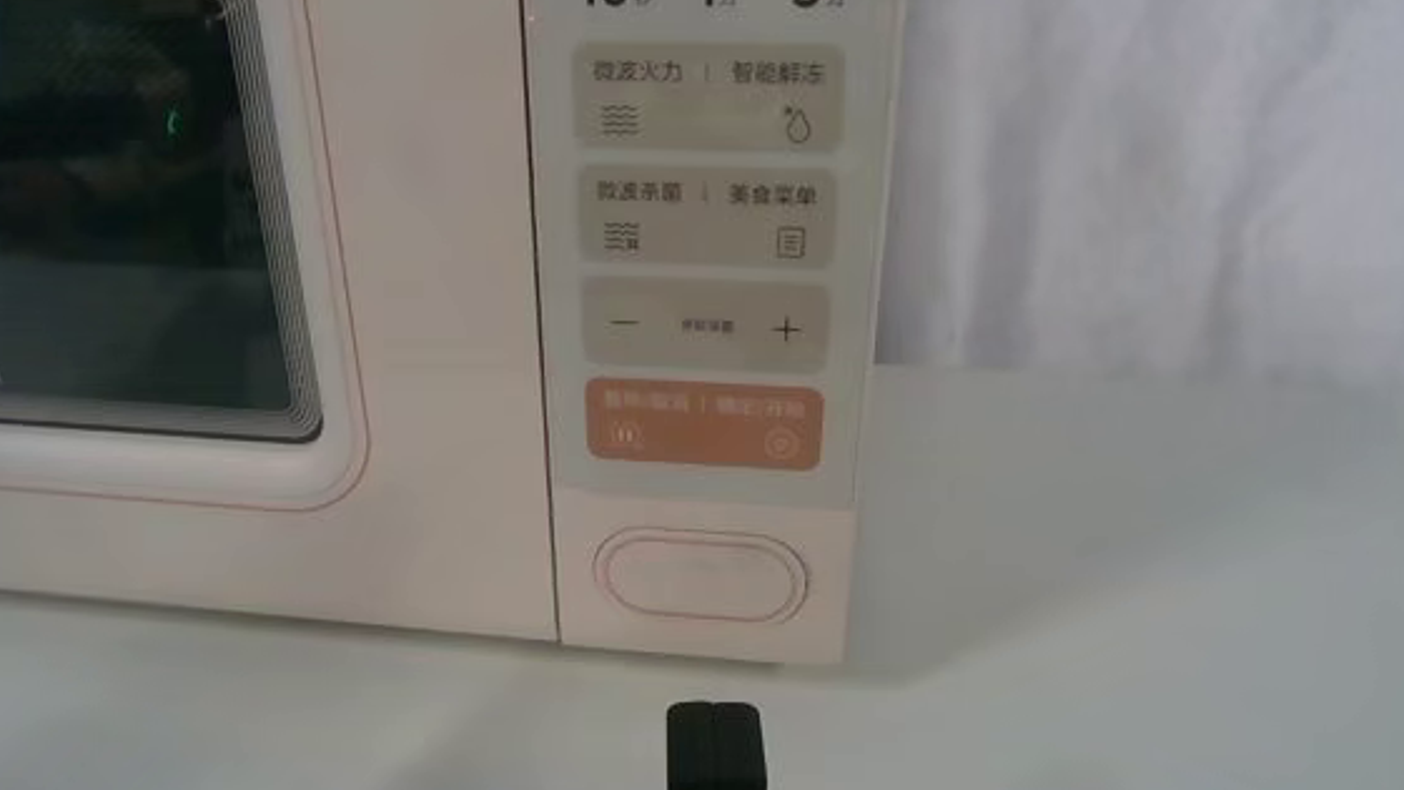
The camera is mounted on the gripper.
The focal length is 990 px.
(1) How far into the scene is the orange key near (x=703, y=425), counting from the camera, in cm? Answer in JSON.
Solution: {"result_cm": 24.4}
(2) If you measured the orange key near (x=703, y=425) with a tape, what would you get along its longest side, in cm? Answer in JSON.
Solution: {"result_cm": 5.9}
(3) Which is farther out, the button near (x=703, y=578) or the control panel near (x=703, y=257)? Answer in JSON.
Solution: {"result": "button"}
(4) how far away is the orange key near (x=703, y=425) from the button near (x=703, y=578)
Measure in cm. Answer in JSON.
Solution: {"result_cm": 4.6}
